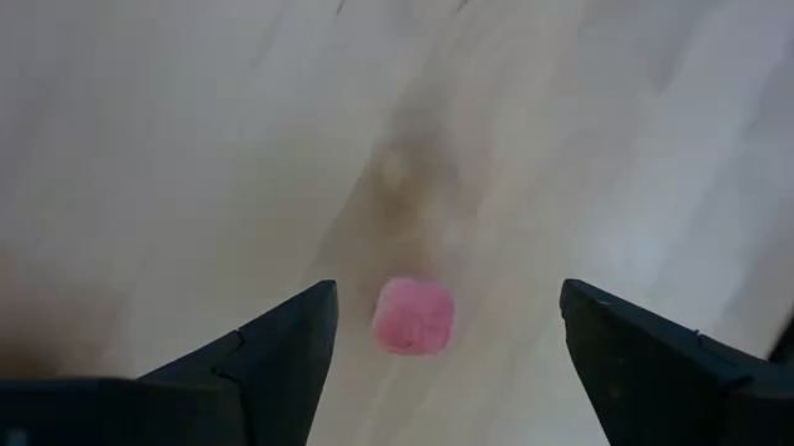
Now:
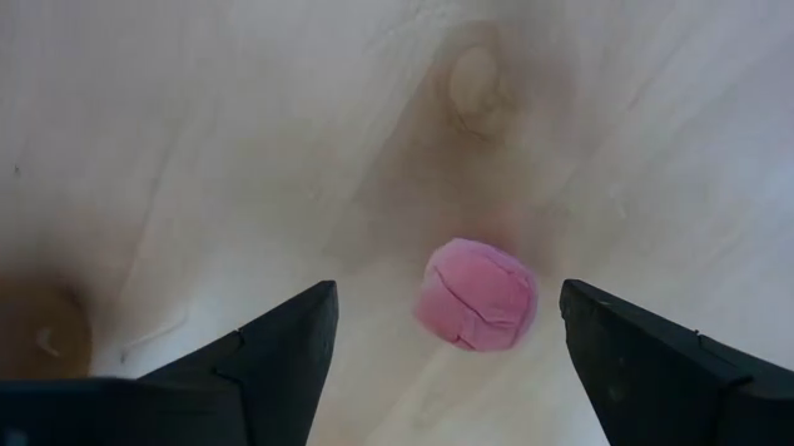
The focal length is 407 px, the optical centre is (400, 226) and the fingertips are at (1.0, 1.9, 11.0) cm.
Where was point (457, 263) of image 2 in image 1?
[405, 291]
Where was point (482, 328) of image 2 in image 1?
[426, 334]
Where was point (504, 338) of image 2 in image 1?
[439, 339]
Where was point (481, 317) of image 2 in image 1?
[424, 327]
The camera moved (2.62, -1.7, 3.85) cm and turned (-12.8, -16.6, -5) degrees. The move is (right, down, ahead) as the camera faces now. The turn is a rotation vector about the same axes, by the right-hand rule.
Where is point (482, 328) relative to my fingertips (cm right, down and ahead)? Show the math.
Same point in image 1: (426, 334)
Lens distortion: small
Corrected for the turn = (426, 334) rotated by (12.8, 16.6, 5) degrees = (541, 251)
Parallax in y = 251 - 328 = -77 px
Pixels from centre = 251 - 226 = 25 px
Depth = (focal length * move down - pixels from centre * move ahead) / parallax = (407 * (-1.7) - 25 * 3.85) / (-77) = (-691.9 - 96.25) / (-77) = -788.15 / (-77) = 10.2 cm
Right of the camera = (x - centre x) * depth / focal length = (482 - 400) * 10.2 / 407 = 2.1 cm
Down from the camera = (y - centre y) * depth / focal length = (328 - 226) * 10.2 / 407 = 2.6 cm
Offset = (right, down, depth) - fingertips = (2.1, 2.6, 10.2) - (1.0, 1.9, 11.0) = (1.1, 0.7, -0.8) cm
Between the fingers? yes
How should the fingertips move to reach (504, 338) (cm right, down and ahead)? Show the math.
Same point in image 1: (439, 339)
Lens distortion: small
Corrected for the turn = (439, 339) rotated by (12.8, 16.6, 5) degrees = (555, 258)
Parallax in y = 258 - 338 = -80 px
Pixels from centre = 258 - 226 = 32 px
Depth = (focal length * move down - pixels from centre * move ahead) / parallax = (407 * (-1.7) - 32 * 3.85) / (-80) = (-691.9 - 123.2) / (-80) = -815.1 / (-80) = 10.2 cm
Right of the camera = (x - centre x) * depth / focal length = (504 - 400) * 10.2 / 407 = 2.6 cm
Down from the camera = (y - centre y) * depth / focal length = (338 - 226) * 10.2 / 407 = 2.8 cm
Offset = (right, down, depth) - fingertips = (2.6, 2.8, 10.2) - (1.0, 1.9, 11.0) = (1.6, 0.9, -0.8) cm
Between the fingers? yes
